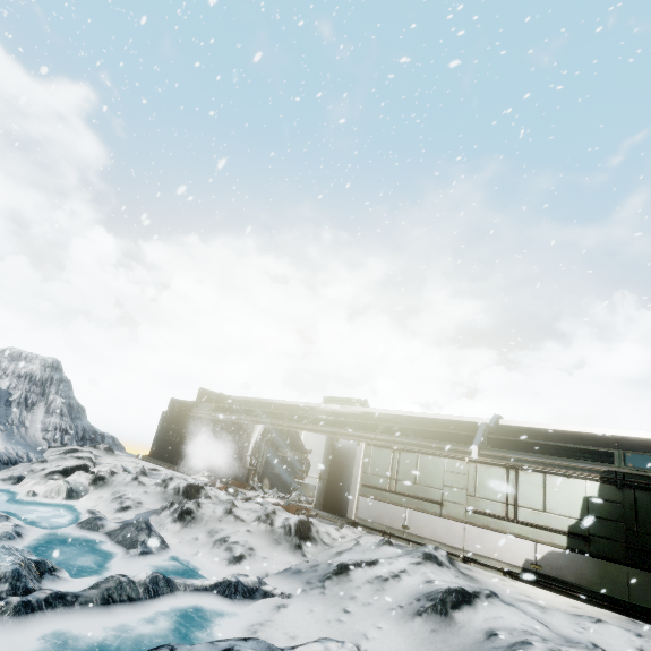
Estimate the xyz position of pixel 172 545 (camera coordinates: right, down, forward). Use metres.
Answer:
(-4.16, 6.02, 9.43)

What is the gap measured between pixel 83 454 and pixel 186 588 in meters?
13.3

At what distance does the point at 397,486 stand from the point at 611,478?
579cm

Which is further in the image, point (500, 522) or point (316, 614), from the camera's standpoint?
point (500, 522)

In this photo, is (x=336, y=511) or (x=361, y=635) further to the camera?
(x=336, y=511)

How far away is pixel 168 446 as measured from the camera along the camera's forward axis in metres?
20.1

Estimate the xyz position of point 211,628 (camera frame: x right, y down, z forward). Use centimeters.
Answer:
(-201, 535, 605)

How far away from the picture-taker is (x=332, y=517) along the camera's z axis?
12.2 metres

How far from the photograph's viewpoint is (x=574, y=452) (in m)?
14.1

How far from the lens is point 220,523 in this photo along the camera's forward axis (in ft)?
34.1

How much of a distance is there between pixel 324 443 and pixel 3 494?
11.2 metres

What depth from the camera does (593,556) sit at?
879 centimetres

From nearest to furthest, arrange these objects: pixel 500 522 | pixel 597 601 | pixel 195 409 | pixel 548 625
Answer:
pixel 548 625
pixel 597 601
pixel 500 522
pixel 195 409

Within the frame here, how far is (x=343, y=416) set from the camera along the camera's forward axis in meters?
17.1

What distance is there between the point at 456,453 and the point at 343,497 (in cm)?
444

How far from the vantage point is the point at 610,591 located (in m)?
8.39

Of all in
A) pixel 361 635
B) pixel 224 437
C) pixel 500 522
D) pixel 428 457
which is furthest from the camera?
pixel 224 437

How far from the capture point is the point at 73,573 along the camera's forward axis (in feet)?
23.9

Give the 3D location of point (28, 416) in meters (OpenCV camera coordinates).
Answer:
(-16.06, 5.00, 18.84)

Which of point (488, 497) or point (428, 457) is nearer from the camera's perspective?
point (488, 497)

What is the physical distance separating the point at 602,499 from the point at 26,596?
12196 millimetres

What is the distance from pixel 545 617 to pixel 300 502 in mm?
9187

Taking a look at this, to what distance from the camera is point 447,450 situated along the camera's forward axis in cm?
1205
